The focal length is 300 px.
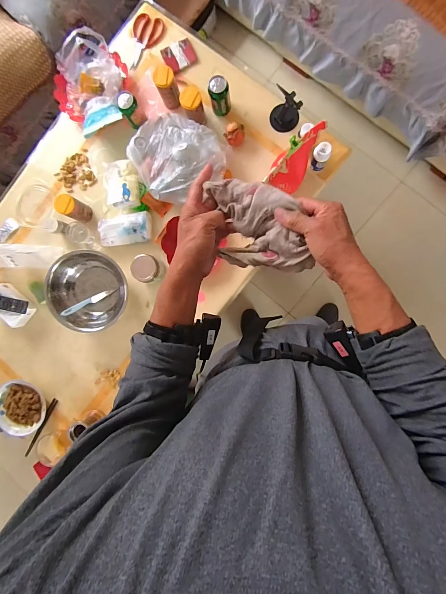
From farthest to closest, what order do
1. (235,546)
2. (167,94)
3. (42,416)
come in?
(42,416)
(167,94)
(235,546)

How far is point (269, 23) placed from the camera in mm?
1267

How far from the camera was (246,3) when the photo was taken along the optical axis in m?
1.29

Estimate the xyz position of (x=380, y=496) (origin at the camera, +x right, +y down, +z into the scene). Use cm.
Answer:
(10.9, 13.9, 20.8)

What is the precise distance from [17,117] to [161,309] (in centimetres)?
136.0

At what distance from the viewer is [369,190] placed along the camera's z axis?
4.787ft

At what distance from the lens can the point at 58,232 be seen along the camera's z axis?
100.3 cm

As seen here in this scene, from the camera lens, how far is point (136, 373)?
408 millimetres

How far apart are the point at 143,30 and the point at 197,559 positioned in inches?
55.23

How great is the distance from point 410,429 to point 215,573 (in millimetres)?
271

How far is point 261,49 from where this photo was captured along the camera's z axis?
4.723 feet

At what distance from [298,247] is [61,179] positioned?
0.99m

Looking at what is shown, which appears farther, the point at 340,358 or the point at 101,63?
the point at 101,63

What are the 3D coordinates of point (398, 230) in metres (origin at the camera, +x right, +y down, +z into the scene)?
(0.858, -0.327, 1.465)

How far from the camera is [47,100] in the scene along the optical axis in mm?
1259

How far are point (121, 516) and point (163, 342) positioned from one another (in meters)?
0.22

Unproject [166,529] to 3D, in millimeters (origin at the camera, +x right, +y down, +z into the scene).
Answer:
(-37, 152, 195)

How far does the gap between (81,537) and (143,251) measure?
90.9cm

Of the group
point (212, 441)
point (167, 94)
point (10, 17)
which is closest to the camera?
point (212, 441)

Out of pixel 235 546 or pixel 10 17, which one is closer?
pixel 235 546

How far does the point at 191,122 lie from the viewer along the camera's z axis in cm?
94.5

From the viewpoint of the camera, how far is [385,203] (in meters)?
1.42
